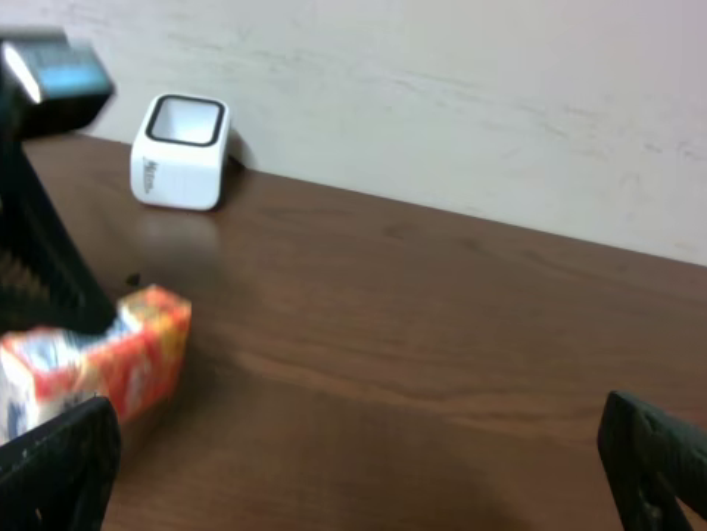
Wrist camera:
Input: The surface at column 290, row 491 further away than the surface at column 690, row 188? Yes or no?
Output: no
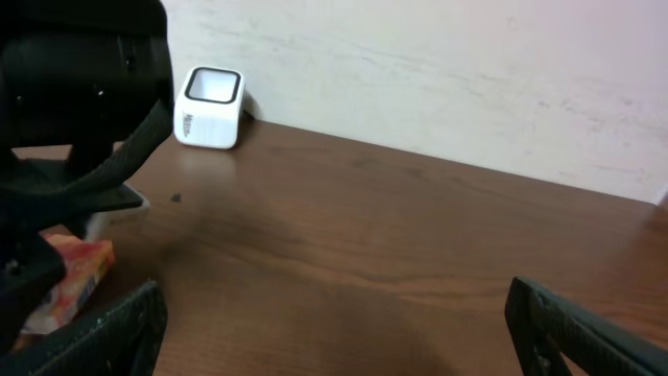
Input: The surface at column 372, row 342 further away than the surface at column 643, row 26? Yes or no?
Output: no
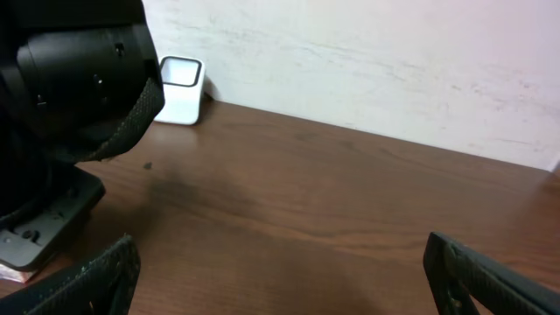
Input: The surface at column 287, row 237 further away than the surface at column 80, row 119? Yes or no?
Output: yes
